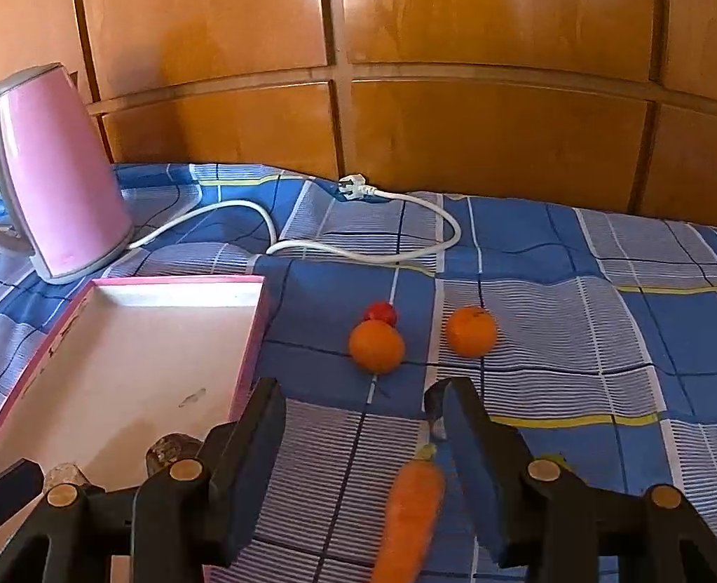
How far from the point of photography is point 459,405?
0.102 meters

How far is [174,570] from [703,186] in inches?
24.93

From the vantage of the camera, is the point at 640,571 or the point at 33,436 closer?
the point at 640,571

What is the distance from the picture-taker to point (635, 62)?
14.20 inches

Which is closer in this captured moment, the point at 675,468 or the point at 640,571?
the point at 640,571

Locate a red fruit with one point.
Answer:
(380, 313)

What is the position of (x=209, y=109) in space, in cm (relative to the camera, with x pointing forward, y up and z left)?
(49.7, 23.3, 19.4)

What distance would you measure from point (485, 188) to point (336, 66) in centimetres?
23.0

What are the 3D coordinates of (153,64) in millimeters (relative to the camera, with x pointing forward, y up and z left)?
(466, 295, 273)

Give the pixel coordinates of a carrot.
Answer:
(404, 532)

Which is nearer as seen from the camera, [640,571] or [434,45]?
[640,571]

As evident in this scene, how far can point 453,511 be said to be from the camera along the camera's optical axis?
21.3 centimetres

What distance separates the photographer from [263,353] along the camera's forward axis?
32.0 cm

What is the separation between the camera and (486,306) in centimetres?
34.6

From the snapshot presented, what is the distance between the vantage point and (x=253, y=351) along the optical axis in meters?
0.298

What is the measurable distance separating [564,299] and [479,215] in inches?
6.08

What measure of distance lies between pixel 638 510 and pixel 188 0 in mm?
588

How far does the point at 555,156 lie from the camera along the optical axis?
1.491 feet

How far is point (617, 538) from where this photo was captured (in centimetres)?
6.3
